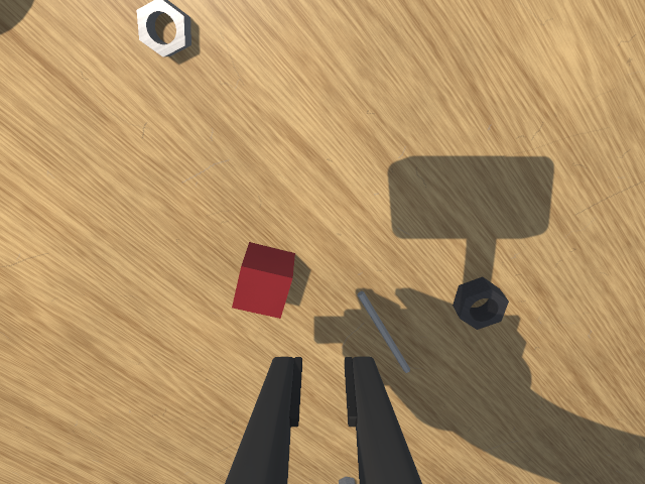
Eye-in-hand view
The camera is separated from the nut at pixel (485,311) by 24.2 centimetres.
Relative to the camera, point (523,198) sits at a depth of 21.4 centimetres.
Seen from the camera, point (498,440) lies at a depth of 30.6 centimetres.
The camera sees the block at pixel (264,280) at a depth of 20.4 centimetres.
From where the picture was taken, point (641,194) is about 21.4 centimetres away.
